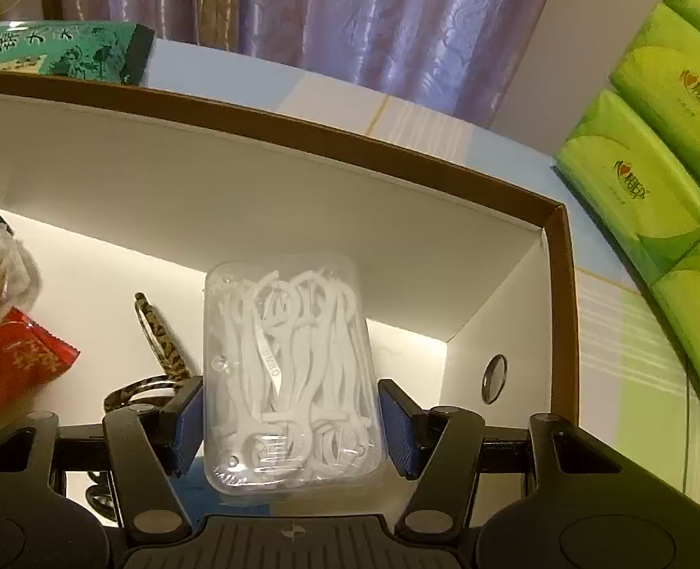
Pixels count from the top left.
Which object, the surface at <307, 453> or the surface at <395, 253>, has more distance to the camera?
the surface at <395, 253>
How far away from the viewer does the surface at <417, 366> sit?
23.9 cm
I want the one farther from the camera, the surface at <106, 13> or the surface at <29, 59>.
the surface at <106, 13>
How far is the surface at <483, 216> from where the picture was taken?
16.5 cm
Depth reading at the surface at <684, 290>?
26.5 cm
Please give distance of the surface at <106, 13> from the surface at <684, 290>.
154.9 cm
